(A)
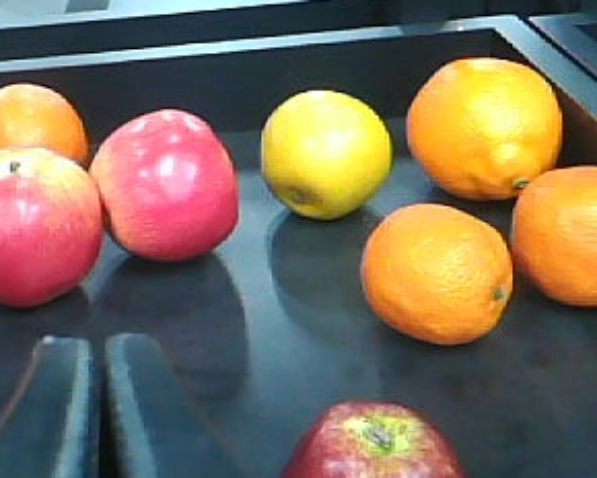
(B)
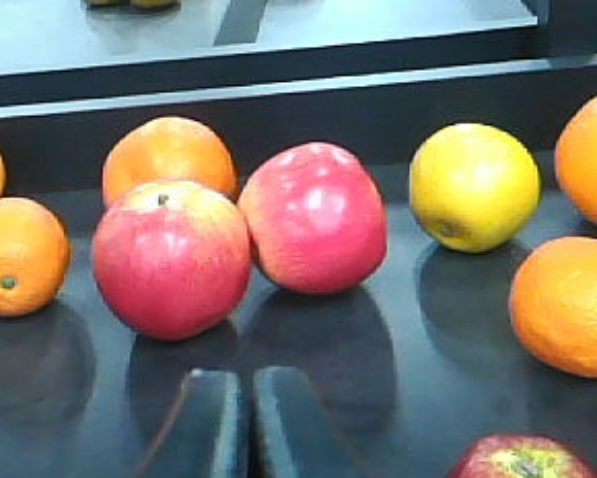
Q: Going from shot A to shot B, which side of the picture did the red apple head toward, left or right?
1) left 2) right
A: 2)
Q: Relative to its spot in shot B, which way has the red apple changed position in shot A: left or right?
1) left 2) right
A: 1)
